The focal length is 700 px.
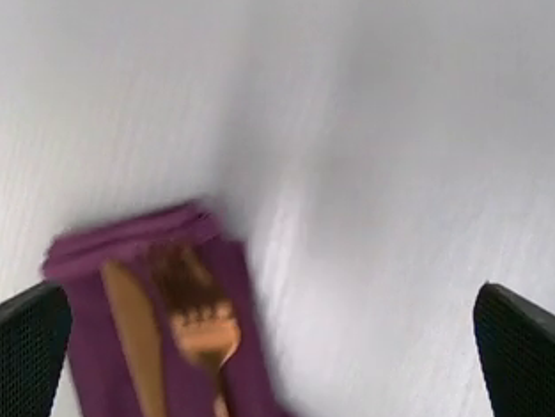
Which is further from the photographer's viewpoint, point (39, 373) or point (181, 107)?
point (181, 107)

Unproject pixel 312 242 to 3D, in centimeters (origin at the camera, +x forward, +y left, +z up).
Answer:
(28.4, -1.4, -1.4)

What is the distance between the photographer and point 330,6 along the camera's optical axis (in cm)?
27.0

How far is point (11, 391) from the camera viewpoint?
0.396ft

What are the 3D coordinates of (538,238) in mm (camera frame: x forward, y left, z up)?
(273, -103, -12)

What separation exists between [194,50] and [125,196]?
6.6 centimetres

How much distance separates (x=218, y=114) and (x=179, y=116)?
0.63 inches

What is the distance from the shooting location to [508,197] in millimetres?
273

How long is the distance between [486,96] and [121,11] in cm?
14.8

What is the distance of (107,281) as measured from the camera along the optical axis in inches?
10.98

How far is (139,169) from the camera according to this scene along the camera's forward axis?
11.31 inches

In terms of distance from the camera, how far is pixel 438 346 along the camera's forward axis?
0.931ft

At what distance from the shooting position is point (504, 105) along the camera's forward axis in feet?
0.879

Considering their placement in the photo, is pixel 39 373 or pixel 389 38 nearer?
pixel 39 373

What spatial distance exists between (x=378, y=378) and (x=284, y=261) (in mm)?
63

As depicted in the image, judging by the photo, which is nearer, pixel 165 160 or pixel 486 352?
pixel 486 352

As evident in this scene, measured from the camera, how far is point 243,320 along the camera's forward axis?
283mm

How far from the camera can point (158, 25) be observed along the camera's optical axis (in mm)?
278

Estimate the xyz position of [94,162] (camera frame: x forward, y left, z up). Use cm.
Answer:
(28.9, 7.6, 1.9)

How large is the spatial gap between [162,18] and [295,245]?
0.347 feet
